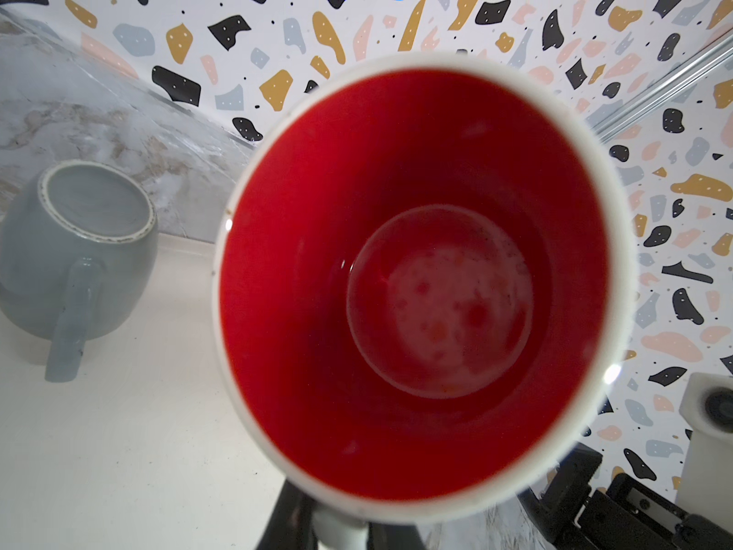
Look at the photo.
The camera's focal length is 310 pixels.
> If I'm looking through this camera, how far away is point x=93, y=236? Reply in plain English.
From where the picture was taken, point x=93, y=236 is about 150 millimeters away.
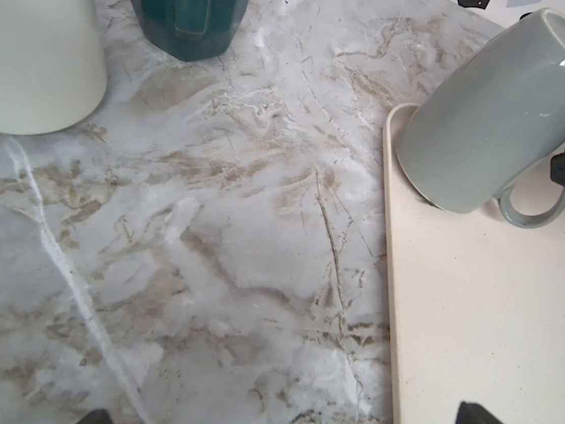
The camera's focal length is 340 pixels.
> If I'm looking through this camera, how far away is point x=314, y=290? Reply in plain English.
From where the picture was taken, point x=314, y=290 is about 199 millimeters away.
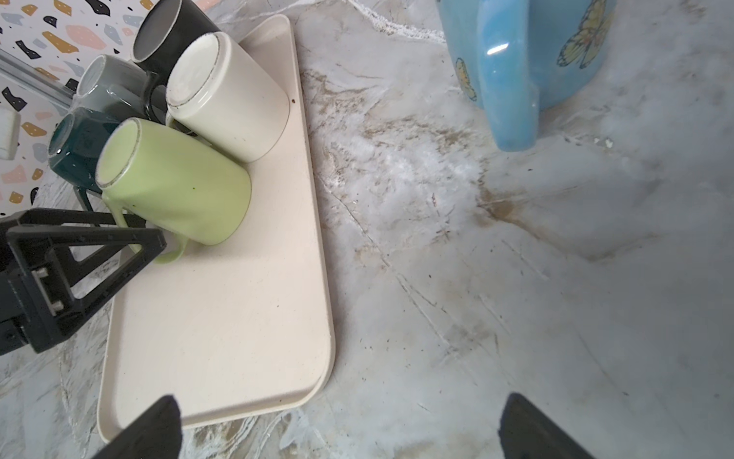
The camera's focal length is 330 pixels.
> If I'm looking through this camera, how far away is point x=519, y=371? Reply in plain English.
From where the picture was taken, point x=519, y=371 is about 179 millimeters away.
